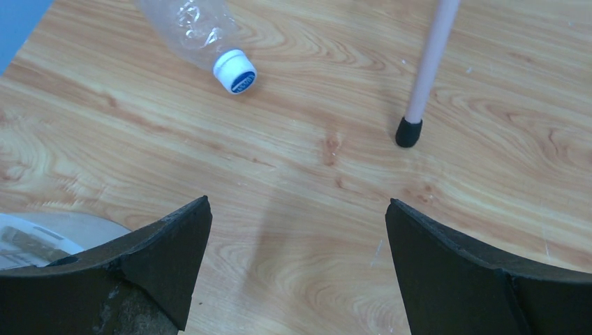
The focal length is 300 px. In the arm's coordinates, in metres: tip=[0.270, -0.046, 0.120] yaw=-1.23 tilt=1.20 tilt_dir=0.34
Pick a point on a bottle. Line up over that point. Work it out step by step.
Bottle: pixel (194, 24)
Where the gripper would land: (297, 230)
Error right in the picture: about -0.084 m
Error up in the picture: about 0.154 m
Picture right, in the arm's axes = (cos(yaw), sin(yaw)) = (cos(-1.23), sin(-1.23)) = (0.334, -0.942)
Picture up, in the arm's axes = (-sin(yaw), cos(yaw)) = (0.942, 0.334)
Move = error right * picture right + error up * picture up = -0.084 * (0.334, -0.942) + 0.154 * (0.942, 0.334) = (0.117, 0.131) m
Target = tip + move = (0.270, -0.046) + (0.117, 0.131) = (0.387, 0.085) m
Length of the move = sqrt(0.117^2 + 0.131^2) = 0.176 m
Already lined up (within 0.02 m)? 0.176 >= 0.02, so no
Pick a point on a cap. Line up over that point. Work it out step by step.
Cap: pixel (235, 72)
Where the gripper would land: (297, 230)
Error right in the picture: about -0.051 m
Error up in the picture: about 0.118 m
Picture right, in the arm's axes = (cos(yaw), sin(yaw)) = (cos(-1.23), sin(-1.23)) = (0.334, -0.942)
Picture up, in the arm's axes = (-sin(yaw), cos(yaw)) = (0.942, 0.334)
Move = error right * picture right + error up * picture up = -0.051 * (0.334, -0.942) + 0.118 * (0.942, 0.334) = (0.094, 0.087) m
Target = tip + move = (0.270, -0.046) + (0.094, 0.087) = (0.364, 0.041) m
Length of the move = sqrt(0.094^2 + 0.087^2) = 0.128 m
Already lined up (within 0.02 m)? 0.128 >= 0.02, so no
